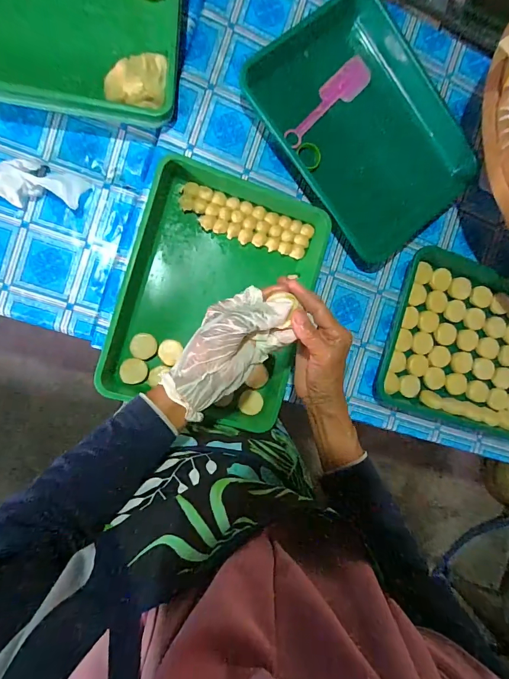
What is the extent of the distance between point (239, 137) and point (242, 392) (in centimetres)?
40.3

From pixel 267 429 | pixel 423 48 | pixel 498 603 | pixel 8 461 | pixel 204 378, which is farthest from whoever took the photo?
pixel 498 603

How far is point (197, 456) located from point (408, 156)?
584 mm

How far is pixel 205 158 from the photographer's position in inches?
21.62

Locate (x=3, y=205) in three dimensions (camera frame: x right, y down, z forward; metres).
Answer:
(-0.379, -0.202, 0.530)

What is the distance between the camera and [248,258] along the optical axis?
0.560 m

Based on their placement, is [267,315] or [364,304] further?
[364,304]

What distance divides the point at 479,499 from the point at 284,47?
168.1 centimetres

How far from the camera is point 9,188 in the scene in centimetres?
50.5

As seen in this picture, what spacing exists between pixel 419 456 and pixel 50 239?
60.16 inches

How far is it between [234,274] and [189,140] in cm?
21.6

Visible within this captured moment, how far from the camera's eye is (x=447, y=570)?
4.972 ft

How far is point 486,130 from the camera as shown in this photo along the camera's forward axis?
0.492 metres

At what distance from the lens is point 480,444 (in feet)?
2.172

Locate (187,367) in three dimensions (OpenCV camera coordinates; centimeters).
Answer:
(-7.0, 2.9, 36.4)

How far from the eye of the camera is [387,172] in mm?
601

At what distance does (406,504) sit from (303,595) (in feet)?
5.105

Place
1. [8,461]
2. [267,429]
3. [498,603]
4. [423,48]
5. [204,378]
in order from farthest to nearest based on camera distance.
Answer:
[498,603] → [8,461] → [423,48] → [267,429] → [204,378]

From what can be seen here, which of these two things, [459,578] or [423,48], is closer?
[423,48]

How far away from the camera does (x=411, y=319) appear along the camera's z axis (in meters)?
0.609

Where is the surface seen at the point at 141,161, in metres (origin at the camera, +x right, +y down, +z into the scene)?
(-0.182, -0.285, 0.563)

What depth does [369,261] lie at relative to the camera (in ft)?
1.985

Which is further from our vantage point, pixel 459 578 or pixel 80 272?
pixel 459 578
